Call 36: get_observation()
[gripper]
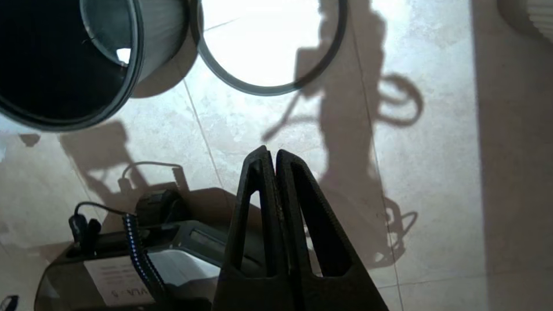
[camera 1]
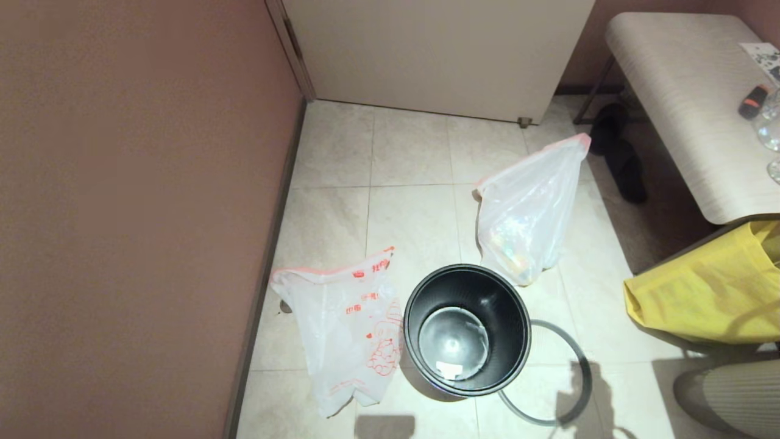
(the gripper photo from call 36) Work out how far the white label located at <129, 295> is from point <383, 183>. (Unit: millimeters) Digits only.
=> 495
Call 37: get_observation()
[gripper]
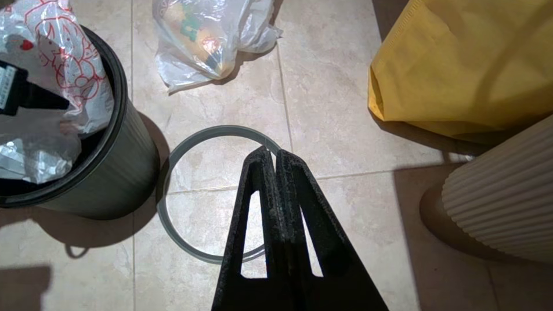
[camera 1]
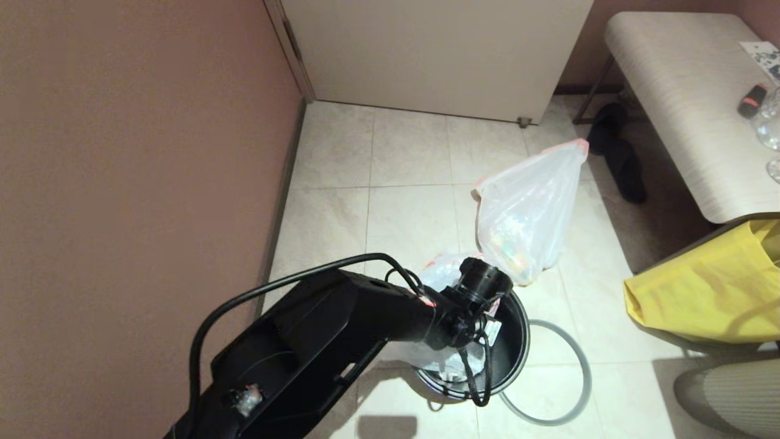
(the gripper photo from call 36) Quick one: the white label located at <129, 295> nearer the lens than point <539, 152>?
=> Yes
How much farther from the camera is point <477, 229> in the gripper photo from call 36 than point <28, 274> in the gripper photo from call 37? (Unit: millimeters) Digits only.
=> 131
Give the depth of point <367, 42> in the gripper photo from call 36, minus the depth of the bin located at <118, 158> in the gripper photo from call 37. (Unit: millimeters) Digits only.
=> 151
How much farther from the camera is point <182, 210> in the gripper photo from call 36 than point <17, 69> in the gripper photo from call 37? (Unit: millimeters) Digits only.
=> 422
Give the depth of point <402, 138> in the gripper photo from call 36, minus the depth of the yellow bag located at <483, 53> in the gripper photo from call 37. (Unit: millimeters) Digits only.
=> 170
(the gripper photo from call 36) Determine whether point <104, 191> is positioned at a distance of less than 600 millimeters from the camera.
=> No
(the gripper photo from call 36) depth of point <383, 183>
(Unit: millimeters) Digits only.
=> 732
